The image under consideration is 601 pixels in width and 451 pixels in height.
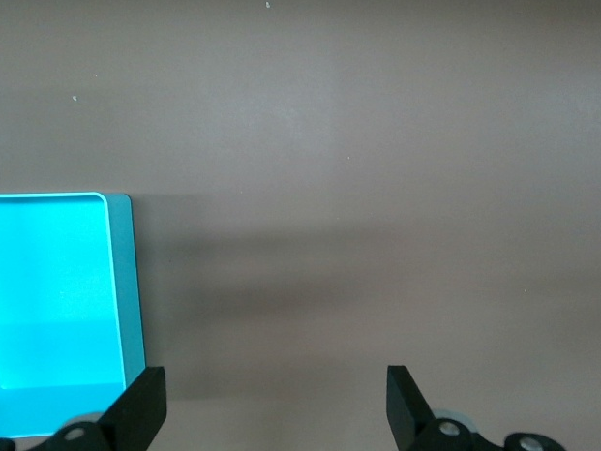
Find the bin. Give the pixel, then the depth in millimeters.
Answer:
(127, 284), 517 millimeters

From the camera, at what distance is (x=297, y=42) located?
529mm

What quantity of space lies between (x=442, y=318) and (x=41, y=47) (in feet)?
2.349

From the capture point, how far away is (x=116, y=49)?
51.5 centimetres

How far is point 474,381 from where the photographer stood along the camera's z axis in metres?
0.641

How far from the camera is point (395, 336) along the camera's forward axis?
616mm

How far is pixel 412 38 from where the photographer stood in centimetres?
54.0

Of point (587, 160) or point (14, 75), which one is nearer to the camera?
point (14, 75)

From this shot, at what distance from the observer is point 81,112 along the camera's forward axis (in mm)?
525

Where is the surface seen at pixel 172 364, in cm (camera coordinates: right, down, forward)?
(-20.5, 22.3, 59.7)

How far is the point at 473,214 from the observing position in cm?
59.0

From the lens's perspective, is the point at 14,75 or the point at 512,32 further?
the point at 512,32

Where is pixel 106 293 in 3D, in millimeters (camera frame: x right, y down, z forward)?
(-296, 104, 569)

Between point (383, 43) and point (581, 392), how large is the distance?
68.9cm

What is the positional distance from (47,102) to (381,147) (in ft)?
1.569

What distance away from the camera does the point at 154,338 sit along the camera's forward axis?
58.8 centimetres

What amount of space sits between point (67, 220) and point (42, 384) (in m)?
0.271

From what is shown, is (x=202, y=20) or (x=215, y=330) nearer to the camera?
(x=202, y=20)
